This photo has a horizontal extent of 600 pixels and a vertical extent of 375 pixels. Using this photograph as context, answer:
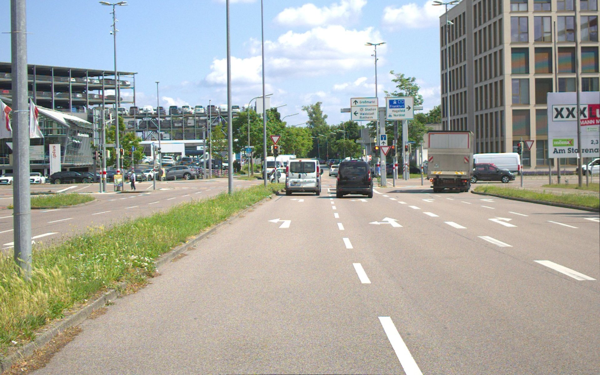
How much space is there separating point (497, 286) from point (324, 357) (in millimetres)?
5551

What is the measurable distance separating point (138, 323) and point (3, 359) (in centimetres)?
300

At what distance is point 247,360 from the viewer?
861 centimetres

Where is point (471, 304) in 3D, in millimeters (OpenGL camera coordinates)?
(1930, -1336, -11921)

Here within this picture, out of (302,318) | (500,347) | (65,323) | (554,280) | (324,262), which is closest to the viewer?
(500,347)

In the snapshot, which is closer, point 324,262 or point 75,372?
point 75,372

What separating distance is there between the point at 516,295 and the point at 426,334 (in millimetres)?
3362

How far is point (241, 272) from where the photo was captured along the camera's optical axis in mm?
15627

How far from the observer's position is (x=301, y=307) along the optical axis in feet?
38.2

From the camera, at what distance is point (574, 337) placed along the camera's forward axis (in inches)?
379

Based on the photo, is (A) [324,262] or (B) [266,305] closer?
(B) [266,305]

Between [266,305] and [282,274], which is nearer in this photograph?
[266,305]

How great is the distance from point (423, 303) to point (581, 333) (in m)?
2.53

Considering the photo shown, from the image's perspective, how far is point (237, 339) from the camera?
31.1 feet

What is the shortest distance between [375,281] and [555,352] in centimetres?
574

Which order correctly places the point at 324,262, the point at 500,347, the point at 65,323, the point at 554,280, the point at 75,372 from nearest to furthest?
the point at 75,372, the point at 500,347, the point at 65,323, the point at 554,280, the point at 324,262

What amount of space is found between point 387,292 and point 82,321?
426 cm

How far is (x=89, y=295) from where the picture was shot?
36.2 ft

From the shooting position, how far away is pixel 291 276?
1496 centimetres

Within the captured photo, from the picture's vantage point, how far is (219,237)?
23318 millimetres

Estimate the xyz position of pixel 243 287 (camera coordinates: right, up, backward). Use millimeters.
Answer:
(-700, -1310, -13668)

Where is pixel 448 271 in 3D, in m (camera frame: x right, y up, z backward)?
(2.18, -1.27, -15.54)

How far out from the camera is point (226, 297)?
12599 millimetres
